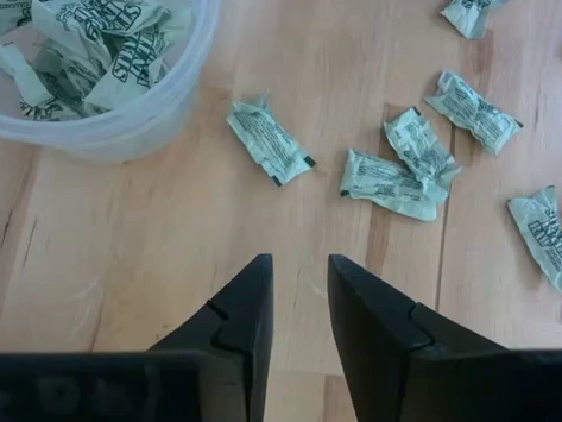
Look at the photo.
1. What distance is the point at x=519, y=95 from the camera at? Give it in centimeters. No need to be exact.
24 centimeters.
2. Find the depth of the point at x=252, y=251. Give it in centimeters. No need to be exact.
20 centimeters.
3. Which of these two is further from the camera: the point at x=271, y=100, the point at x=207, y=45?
The point at x=271, y=100.
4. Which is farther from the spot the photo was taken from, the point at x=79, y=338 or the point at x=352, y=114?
The point at x=352, y=114.
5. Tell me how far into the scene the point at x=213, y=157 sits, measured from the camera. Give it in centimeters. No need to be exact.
21 centimeters.
